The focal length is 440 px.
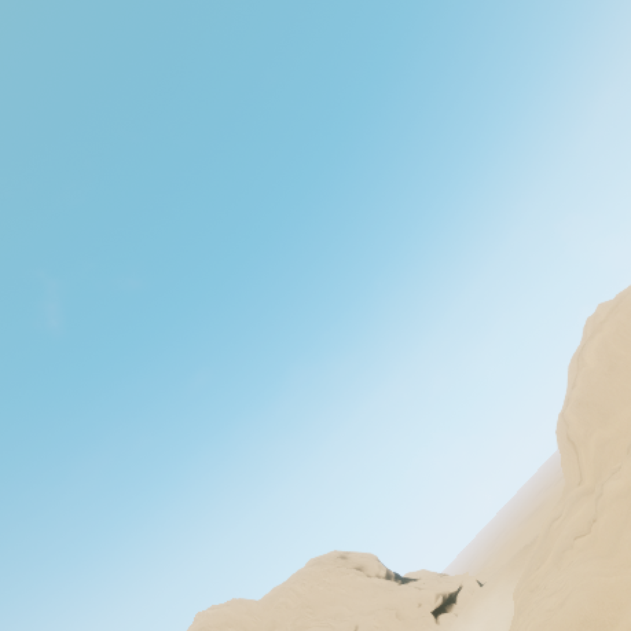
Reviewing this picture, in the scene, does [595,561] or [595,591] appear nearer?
[595,591]

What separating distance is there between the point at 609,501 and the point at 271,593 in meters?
69.3

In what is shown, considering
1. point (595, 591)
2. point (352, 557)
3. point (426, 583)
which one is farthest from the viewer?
point (352, 557)

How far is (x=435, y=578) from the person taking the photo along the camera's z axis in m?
70.4

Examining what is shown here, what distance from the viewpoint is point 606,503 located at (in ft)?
52.7

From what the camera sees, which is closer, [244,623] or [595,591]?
[595,591]

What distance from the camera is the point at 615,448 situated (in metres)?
17.1

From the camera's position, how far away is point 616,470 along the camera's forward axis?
642 inches

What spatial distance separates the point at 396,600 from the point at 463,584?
9.05 metres

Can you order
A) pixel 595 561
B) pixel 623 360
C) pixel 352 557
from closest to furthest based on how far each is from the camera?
pixel 595 561
pixel 623 360
pixel 352 557

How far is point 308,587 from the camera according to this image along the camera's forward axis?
68.9m

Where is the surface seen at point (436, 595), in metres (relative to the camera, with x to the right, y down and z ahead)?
(15.35, 35.33, 58.92)

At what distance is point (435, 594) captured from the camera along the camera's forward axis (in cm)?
5897

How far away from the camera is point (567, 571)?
15854 mm

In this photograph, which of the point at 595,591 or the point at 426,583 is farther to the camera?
the point at 426,583

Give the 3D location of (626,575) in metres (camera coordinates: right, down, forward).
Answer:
(9.22, 7.63, 13.77)

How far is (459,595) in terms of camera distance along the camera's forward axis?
194 ft

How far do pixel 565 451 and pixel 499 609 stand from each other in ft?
123

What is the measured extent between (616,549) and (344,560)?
68114 millimetres

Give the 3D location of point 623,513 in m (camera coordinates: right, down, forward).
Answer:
(10.22, 6.48, 15.24)

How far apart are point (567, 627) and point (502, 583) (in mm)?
44626

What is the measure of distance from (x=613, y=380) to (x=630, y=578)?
7142 millimetres

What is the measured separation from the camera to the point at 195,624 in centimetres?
7468
